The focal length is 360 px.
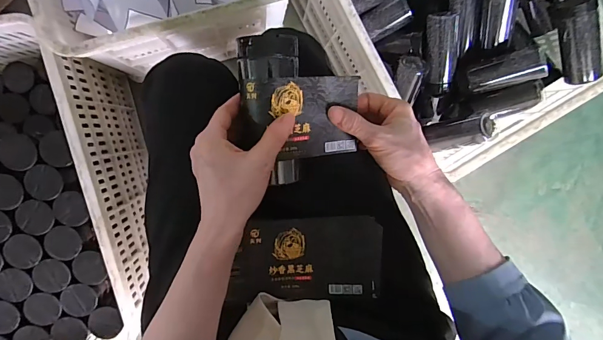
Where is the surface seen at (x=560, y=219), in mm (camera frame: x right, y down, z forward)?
(751, 144, 1059)

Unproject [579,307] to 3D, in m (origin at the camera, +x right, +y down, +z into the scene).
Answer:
(0.865, 0.428, 1.137)

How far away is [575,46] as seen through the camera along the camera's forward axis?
0.673 meters

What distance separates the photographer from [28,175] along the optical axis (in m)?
0.634

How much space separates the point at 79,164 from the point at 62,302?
0.853 ft

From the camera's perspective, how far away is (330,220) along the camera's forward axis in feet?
1.420

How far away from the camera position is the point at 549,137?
40.50 inches

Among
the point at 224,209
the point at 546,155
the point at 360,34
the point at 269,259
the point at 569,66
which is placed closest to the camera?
the point at 224,209

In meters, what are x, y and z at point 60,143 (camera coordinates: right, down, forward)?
(-0.417, -0.046, 0.632)

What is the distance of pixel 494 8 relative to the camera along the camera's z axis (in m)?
0.695

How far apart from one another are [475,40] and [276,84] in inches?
22.10

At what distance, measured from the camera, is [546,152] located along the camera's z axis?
103.6 cm

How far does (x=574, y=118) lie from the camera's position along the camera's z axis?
1.019 metres

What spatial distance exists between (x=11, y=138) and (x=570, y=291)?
1486 mm

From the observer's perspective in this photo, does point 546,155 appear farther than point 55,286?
Yes

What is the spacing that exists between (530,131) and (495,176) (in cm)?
47.3

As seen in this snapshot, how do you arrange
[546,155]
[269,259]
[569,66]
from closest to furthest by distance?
[269,259], [569,66], [546,155]

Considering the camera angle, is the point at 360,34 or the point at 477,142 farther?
the point at 477,142

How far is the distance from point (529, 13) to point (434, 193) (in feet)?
1.892

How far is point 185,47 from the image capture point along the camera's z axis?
751 mm

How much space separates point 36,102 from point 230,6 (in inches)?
18.83

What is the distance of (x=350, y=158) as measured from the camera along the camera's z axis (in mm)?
583

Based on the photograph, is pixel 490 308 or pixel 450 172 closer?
pixel 490 308
